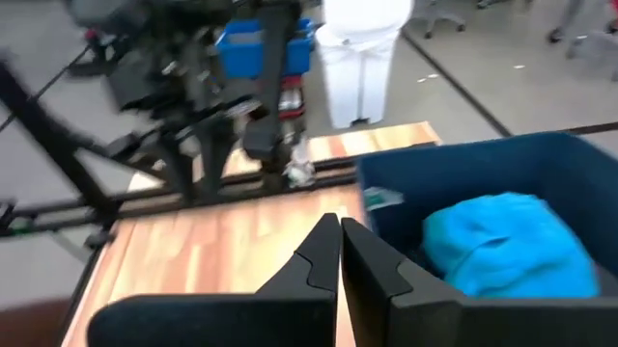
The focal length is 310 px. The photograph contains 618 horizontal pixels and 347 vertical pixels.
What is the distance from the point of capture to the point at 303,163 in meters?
0.695

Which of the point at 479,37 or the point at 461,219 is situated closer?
the point at 461,219

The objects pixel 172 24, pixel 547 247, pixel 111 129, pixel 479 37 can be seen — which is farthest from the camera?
pixel 479 37

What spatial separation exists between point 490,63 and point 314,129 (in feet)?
5.412

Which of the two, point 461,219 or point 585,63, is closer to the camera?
point 461,219

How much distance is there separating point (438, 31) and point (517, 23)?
763mm

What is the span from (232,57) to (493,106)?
1.745m

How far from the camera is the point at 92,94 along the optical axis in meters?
2.821

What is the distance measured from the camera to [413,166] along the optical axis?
36.7 cm

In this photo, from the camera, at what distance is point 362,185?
343 millimetres

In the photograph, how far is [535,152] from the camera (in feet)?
1.214

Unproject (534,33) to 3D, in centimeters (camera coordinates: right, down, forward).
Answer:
(206.9, -131.9, 286.3)

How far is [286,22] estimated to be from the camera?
22.49 inches

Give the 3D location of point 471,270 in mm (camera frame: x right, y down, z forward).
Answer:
(144, 85, 278)

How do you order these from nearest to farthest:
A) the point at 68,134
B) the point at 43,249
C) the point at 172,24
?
1. the point at 172,24
2. the point at 68,134
3. the point at 43,249

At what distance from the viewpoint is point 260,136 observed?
582mm

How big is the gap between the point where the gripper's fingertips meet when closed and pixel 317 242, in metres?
0.028

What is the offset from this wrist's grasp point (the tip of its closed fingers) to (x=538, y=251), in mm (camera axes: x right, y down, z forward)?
(176, 43, 145)

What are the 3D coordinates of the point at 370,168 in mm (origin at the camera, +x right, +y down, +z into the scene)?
(69, -9, 364)

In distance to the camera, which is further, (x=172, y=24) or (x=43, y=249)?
(x=43, y=249)

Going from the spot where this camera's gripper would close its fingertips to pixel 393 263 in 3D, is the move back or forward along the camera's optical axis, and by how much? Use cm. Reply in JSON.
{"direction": "back", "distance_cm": 3.9}

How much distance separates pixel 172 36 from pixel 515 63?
2.933 m

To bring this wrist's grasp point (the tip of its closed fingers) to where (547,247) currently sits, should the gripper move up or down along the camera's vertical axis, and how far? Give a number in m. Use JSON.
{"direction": "down", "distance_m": 0.040}

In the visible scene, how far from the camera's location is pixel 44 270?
1489 mm

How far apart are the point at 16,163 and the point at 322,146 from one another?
8.135 feet

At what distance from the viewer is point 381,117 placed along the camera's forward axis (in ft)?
6.898

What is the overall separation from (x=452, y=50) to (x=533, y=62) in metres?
0.633
